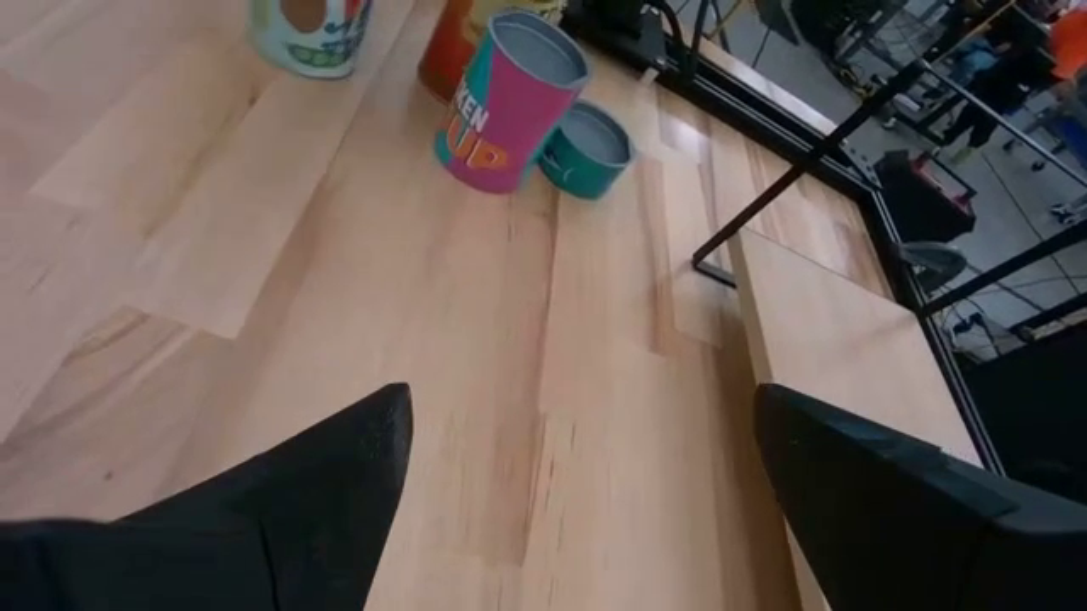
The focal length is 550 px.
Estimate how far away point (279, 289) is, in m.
0.247
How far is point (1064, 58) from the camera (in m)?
3.381
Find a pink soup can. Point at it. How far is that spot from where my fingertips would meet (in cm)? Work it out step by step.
Where the fingertips would meet: pixel (593, 403), depth ≈ 10.9 cm
Pink soup can: pixel (501, 102), depth ≈ 29.9 cm
Forward = object depth − fingertip depth = 29.9 − 10.9 = 19.0 cm
Right of the fingertips ≈ -3.1 cm
Down from the fingertips ≈ -13.1 cm
Straight-line distance = √(forward² + right² + down²) = √(19.0² + (-3.1)² + (-13.1)²) = 23.3 cm
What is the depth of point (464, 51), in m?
0.345
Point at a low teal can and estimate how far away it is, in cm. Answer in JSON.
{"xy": [590, 150], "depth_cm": 37.6}
